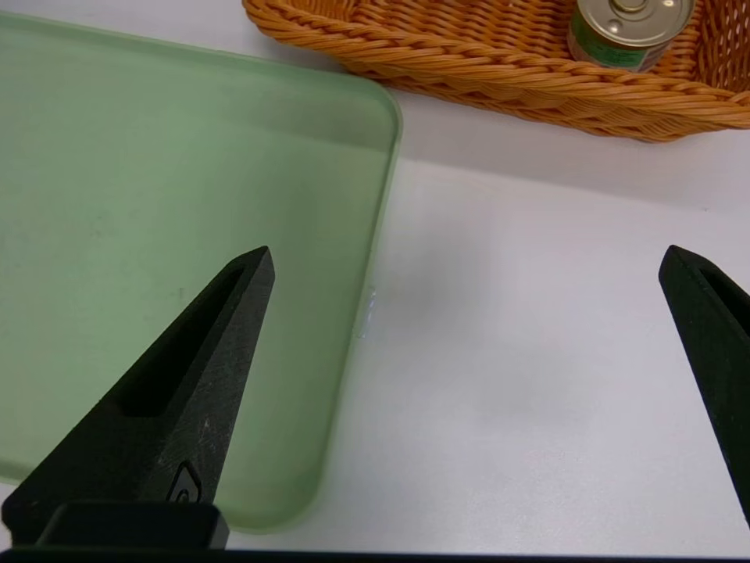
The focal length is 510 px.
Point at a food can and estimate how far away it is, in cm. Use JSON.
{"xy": [623, 30], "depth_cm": 28.4}
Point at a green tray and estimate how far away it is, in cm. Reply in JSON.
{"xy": [130, 157], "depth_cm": 31.3}
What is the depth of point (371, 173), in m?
0.314
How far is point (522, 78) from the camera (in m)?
0.235
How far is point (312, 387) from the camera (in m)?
0.285
